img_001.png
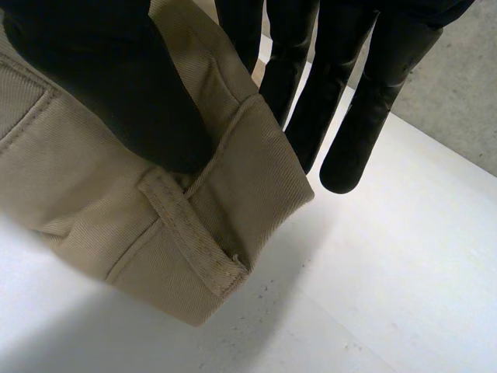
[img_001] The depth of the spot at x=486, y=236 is 32.1 cm.
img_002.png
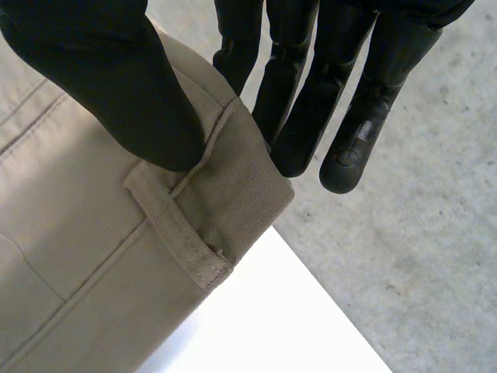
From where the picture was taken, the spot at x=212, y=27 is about 69.4 cm away.
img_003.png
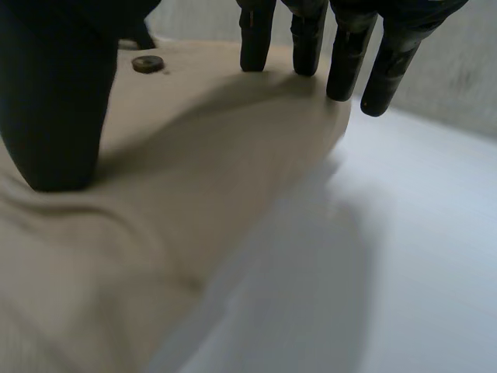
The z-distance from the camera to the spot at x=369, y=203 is 32.8 cm.
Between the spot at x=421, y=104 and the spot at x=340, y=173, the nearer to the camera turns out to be the spot at x=340, y=173.
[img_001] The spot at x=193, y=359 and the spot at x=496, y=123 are 63.3 cm apart.
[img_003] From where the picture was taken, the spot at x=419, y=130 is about 48.8 cm away.
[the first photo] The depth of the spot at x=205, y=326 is 13.4 cm.
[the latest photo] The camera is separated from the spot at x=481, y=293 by 26.2 cm.
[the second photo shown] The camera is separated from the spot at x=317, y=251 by 63.0 cm.
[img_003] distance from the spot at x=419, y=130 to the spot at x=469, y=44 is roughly 13.4 cm
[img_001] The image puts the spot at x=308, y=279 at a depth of 17.6 cm.
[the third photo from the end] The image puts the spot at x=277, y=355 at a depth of 13.5 cm.
